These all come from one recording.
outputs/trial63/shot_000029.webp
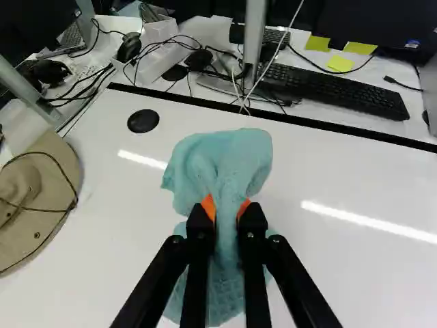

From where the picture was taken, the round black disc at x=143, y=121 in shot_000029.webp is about 46.4 centimeters away.
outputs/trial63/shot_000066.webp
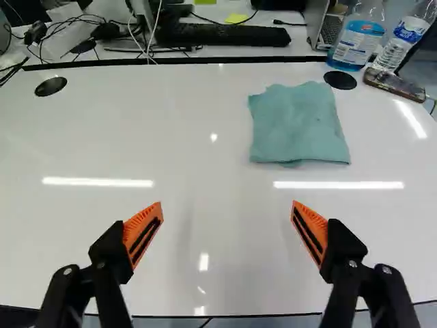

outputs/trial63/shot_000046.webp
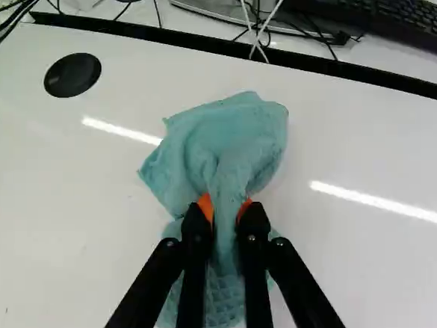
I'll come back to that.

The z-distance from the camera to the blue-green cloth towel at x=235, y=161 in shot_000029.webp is 14.3 centimeters.
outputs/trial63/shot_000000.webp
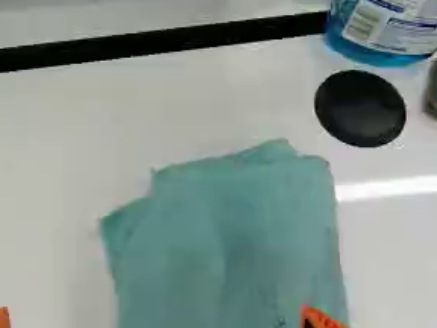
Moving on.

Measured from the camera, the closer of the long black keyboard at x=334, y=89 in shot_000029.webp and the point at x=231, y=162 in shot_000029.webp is the point at x=231, y=162 in shot_000029.webp.
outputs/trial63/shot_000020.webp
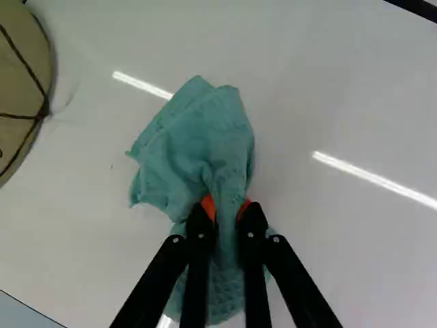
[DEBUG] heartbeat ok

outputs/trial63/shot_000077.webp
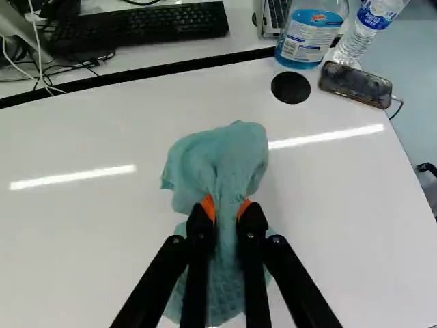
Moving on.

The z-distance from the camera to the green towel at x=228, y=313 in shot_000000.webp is 27.0 centimeters.
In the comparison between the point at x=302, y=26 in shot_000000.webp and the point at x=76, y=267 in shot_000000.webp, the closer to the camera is the point at x=76, y=267 in shot_000000.webp.
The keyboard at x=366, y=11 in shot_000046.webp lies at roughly 26.4 centimeters from the camera.
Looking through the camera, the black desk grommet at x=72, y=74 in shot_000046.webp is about 28.0 centimeters away.
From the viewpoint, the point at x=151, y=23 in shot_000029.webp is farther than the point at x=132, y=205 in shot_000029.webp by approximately 17.1 centimeters.
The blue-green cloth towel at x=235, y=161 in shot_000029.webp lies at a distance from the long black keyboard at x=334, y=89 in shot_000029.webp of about 51.3 centimeters.
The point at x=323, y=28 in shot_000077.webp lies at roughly 29.4 centimeters from the camera.
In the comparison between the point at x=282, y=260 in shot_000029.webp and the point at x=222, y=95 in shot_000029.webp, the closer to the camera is the point at x=282, y=260 in shot_000029.webp.
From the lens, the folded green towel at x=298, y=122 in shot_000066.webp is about 33.7 centimeters away.
